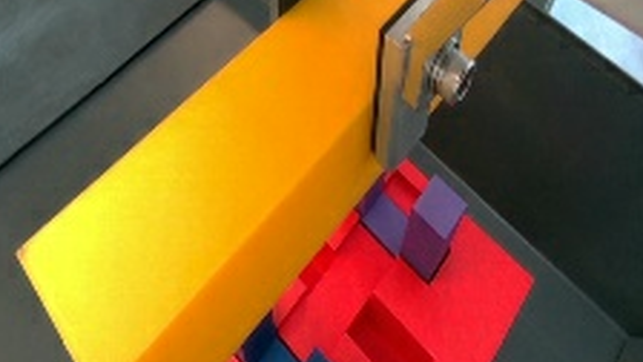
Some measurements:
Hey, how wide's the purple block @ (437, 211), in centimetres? 3.4 cm
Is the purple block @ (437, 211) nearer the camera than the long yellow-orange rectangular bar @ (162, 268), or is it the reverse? the long yellow-orange rectangular bar
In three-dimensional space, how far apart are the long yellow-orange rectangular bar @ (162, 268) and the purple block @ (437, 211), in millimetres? 262 mm
